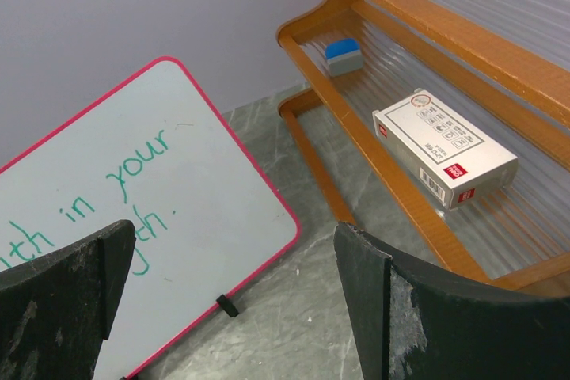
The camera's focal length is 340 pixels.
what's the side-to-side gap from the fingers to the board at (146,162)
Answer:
12.0 centimeters to the left
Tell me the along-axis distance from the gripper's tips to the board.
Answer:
21.7 centimeters
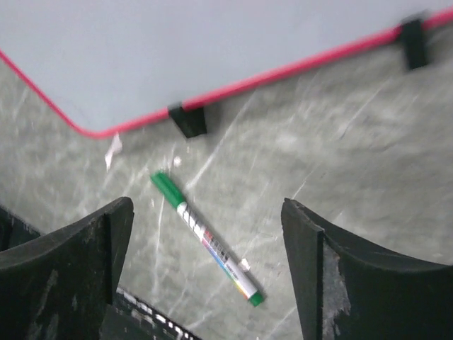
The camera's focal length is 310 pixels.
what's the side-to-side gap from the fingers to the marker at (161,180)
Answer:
4.8 centimeters to the left
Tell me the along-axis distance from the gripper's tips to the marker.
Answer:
8.8 centimeters
